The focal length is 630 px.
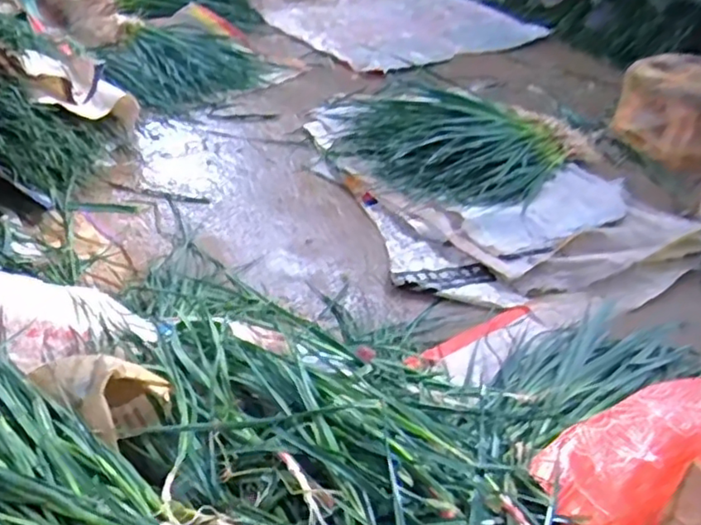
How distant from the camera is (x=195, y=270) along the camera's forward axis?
1.186 metres

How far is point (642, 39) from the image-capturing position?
7.515ft

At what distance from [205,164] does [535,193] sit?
2.657ft

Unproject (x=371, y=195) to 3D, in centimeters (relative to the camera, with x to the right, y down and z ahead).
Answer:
(4.7, -15.3, 145.3)

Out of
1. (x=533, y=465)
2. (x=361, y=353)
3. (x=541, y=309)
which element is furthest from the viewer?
(x=541, y=309)

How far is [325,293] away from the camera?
119.9 centimetres

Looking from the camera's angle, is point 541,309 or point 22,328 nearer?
point 22,328

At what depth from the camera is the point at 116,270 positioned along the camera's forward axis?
45.72 inches

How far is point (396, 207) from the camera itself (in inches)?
55.38

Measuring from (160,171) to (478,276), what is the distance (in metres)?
0.765

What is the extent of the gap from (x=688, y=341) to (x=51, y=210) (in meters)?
1.247

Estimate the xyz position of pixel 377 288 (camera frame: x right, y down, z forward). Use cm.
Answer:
(5.2, 5.1, 121.9)

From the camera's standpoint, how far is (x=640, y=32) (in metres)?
2.281

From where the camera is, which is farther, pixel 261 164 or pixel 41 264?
pixel 261 164

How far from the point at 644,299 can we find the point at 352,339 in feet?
1.956

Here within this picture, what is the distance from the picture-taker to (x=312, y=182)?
150.4 cm

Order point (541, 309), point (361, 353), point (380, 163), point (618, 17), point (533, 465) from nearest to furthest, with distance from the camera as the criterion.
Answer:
point (533, 465), point (361, 353), point (541, 309), point (380, 163), point (618, 17)

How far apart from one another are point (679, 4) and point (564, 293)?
142.8 centimetres

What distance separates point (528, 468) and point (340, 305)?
1.828 feet

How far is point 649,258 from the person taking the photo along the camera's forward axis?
4.439ft

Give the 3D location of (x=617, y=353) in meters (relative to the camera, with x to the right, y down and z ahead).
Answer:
(0.419, 0.143, 1.004)

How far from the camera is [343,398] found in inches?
26.91

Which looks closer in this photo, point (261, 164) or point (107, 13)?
point (261, 164)
